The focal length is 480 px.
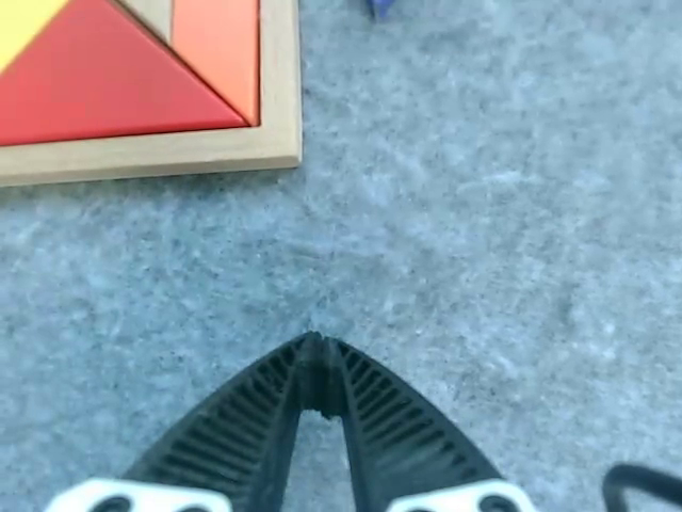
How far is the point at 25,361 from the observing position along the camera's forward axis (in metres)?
0.139

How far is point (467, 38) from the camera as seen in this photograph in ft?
0.464

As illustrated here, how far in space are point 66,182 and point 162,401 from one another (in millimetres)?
72

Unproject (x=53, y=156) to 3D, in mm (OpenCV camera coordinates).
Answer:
(-86, -29, 138)

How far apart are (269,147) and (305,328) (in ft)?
0.169

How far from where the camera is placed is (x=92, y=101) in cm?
13.8

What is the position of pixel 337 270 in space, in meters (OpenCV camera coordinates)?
(-0.005, 0.004, 0.136)

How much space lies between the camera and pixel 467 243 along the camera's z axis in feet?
0.439

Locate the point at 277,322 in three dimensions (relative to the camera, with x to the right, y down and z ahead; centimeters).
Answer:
(-2.1, 1.9, 13.5)

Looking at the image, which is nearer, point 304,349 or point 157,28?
point 304,349

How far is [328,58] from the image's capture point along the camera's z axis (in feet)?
0.474

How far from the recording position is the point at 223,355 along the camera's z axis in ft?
0.443

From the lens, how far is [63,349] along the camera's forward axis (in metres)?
0.139

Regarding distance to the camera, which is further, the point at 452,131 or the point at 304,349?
the point at 452,131

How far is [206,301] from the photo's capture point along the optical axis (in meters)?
0.138

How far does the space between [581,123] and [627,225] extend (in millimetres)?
31

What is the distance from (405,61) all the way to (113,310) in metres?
0.112

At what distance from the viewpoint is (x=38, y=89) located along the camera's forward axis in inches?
5.49

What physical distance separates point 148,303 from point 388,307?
69 millimetres

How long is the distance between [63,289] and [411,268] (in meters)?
0.101
